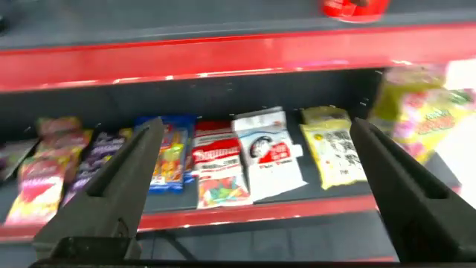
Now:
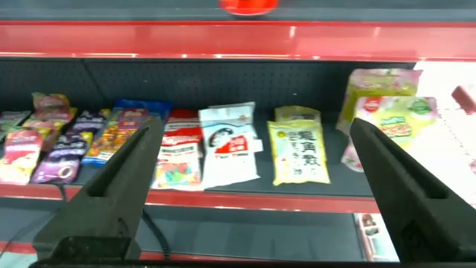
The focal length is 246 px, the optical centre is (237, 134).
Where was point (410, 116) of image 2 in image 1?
[453, 108]
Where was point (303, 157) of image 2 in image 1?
[346, 158]
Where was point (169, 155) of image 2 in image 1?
[211, 171]
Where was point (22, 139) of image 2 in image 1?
[40, 171]
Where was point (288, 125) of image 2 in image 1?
[322, 127]
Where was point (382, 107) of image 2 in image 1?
[427, 101]
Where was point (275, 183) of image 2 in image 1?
[324, 187]
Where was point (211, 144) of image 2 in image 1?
[253, 155]
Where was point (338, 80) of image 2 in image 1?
[362, 78]
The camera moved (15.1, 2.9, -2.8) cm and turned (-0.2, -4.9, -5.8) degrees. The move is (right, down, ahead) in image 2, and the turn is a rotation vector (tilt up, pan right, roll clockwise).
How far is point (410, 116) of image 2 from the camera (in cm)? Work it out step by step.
In image 1: (453, 108)
Lens distortion: small
Corrected for the turn = (453, 108) rotated by (0.2, 4.9, 5.8) degrees = (495, 130)
Disparity in x = 495 - 410 = 85 px
Pixels from centre = 495 - 237 = 258 px
Depth = (focal length * move right - pixels from centre * move ahead) / disparity = (246 * 15.1 - 258 * (-2.8)) / 85 = (3714.6 - (-722.4)) / 85 = 4437 / 85 = 52.2 cm
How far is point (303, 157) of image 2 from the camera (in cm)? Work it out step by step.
In image 1: (346, 158)
Lens distortion: small
Corrected for the turn = (346, 158) rotated by (0.2, 4.9, 5.8) degrees = (369, 171)
Disparity in x = 369 - 303 = 66 px
Pixels from centre = 369 - 237 = 132 px
Depth = (focal length * move right - pixels from centre * move ahead) / disparity = (246 * 15.1 - 132 * (-2.8)) / 66 = (3714.6 - (-369.6)) / 66 = 4084.2 / 66 = 61.9 cm
